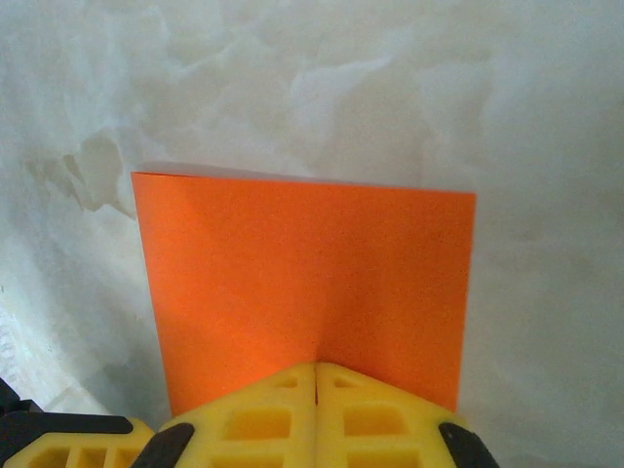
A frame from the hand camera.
Prompt: Can you estimate how far the spot at pixel (396, 246) is from the spot at pixel (99, 294)? I need it in centimetres. Answer in a sentence.
Response: It comes to 13.1 cm.

Prompt: Hey, which is nearer the camera, the spot at pixel (149, 179) or the spot at pixel (424, 128)? Tell me briefly.
Response: the spot at pixel (424, 128)

Prompt: In terms of distance from the camera, by what margin does the spot at pixel (99, 294) exceed the spot at pixel (331, 58)? I need it in centimetres. Tell me briefly.
Response: Around 8.2 cm deeper.

Prompt: how far between the spot at pixel (382, 100) and the spot at pixel (304, 228)
I need it in centimetres. Tell me briefly.
Response: About 3.1 cm apart.

